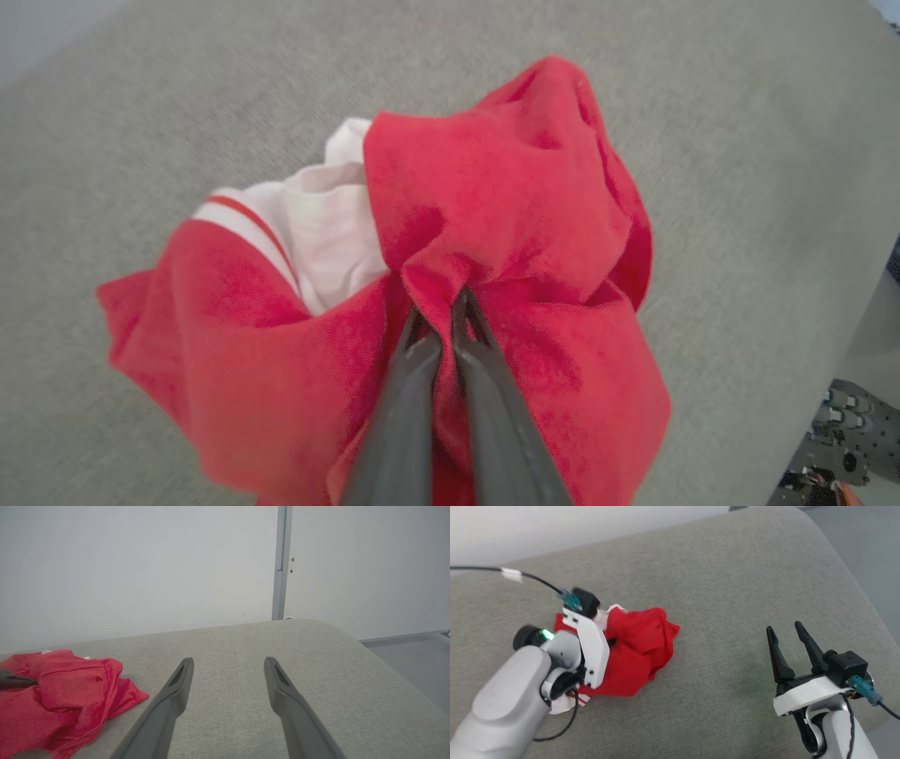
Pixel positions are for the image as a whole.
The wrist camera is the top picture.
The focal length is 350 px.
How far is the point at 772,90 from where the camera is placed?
222 mm

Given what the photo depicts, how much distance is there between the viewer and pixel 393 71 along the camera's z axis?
7.25 inches

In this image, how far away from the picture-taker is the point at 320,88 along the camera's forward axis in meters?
0.178

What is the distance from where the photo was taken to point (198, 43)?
183mm

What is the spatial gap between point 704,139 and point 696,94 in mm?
30

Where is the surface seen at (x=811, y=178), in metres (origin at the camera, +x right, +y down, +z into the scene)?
(0.241, -0.043, 0.216)

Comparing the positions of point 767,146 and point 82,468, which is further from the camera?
point 767,146

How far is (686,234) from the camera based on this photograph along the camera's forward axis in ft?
0.618

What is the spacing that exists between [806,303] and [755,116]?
4.77 inches

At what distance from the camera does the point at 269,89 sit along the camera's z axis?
0.579 ft

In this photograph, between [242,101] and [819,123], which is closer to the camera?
[242,101]

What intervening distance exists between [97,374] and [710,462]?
0.291 meters

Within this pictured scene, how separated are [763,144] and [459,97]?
0.650ft

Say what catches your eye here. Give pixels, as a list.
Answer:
- white sleeve (330, 218)

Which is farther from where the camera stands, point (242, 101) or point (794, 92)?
point (794, 92)

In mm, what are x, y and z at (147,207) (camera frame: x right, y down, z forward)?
(-138, -16, 155)

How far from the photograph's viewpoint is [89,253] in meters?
0.148

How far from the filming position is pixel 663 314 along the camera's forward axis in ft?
0.582
